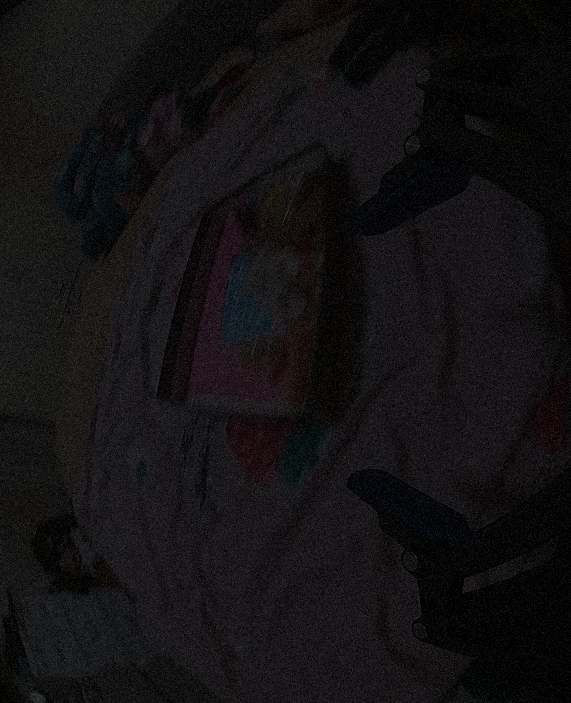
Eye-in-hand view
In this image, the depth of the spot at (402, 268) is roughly 210 millimeters.
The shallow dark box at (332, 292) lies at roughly 224 millimeters from the camera.
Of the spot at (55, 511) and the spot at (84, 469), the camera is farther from the spot at (55, 511).
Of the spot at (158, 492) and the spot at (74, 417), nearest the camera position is the spot at (158, 492).
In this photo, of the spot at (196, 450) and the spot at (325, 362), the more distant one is the spot at (196, 450).
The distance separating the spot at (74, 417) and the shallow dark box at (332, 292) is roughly 1083 millimeters.
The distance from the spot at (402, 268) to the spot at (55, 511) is 3439 millimeters.
